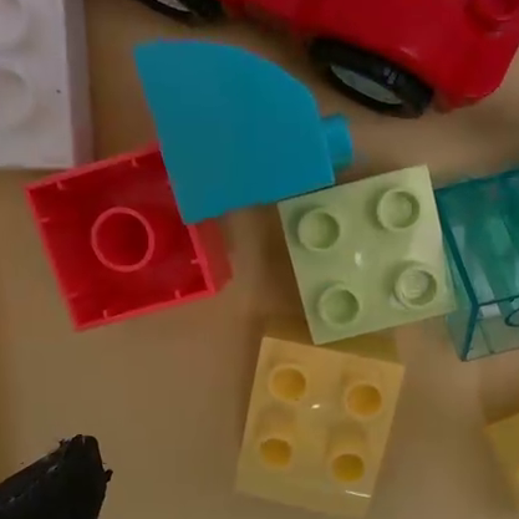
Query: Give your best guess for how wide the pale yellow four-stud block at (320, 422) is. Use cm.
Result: 3.2 cm
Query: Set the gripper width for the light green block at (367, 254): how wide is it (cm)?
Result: 3.2 cm
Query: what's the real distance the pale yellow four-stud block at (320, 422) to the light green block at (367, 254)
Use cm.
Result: 3.9 cm
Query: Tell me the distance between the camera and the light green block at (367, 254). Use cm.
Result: 10.2 cm
